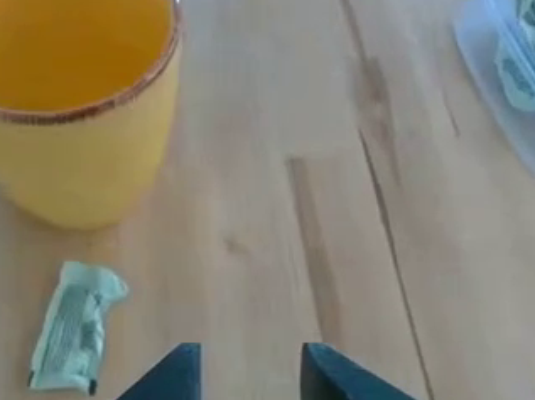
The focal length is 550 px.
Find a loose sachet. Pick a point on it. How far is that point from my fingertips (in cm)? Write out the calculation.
Where the fingertips would meet: at (264, 373), depth: about 10.9 cm
Loose sachet: at (76, 326), depth: about 23.5 cm
Ahead = object depth - fingertip depth = 23.5 - 10.9 = 12.6 cm
Right of the fingertips: about -6.8 cm
Down from the fingertips: about 0.2 cm
Total distance = sqrt(ahead^2 + right^2 + down^2) = sqrt(12.6^2 + (-6.8)^2 + 0.2^2) = 14.3 cm
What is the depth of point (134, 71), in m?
0.226
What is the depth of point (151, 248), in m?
0.258
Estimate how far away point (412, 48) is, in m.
0.320
